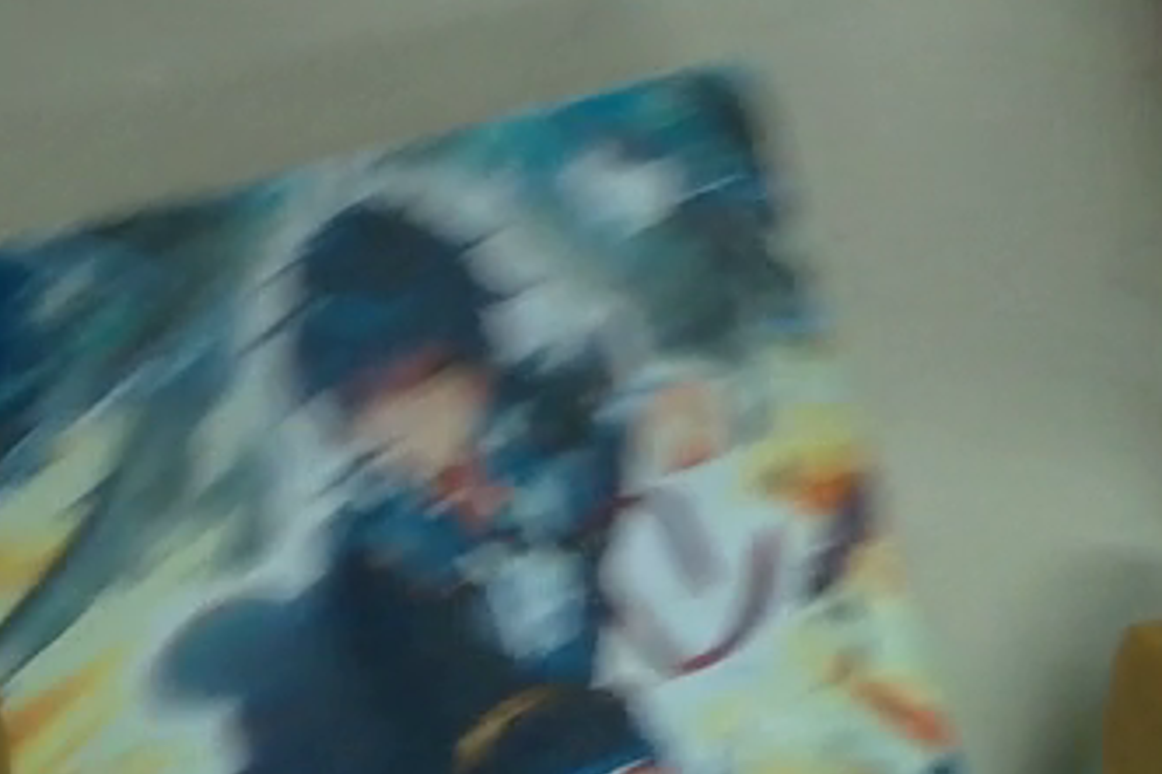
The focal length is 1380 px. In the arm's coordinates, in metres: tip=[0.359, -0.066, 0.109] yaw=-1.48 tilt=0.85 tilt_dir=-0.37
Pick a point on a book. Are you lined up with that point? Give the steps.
Book: pixel (372, 527)
Going straight down, the gripper lands at: (261, 668)
Offset right in the picture ≈ 0.012 m
Offset up in the picture ≈ 0.016 m
Picture right, in the arm's axes = (cos(yaw), sin(yaw)) = (cos(-1.48), sin(-1.48)) = (0.091, -0.996)
Picture up, in the arm's axes = (-sin(yaw), cos(yaw)) = (0.996, 0.091)
Move = offset right * picture right + offset up * picture up = 0.012 * (0.091, -0.996) + 0.016 * (0.996, 0.091) = (0.017, -0.010) m
New position = tip + move = (0.359, -0.066) + (0.017, -0.010) = (0.376, -0.076) m
Length of the move = sqrt(0.017^2 + (-0.010)^2) = 0.01972 m
Lined up (within 0.02 m)? 0.01972 < 0.02, so yes
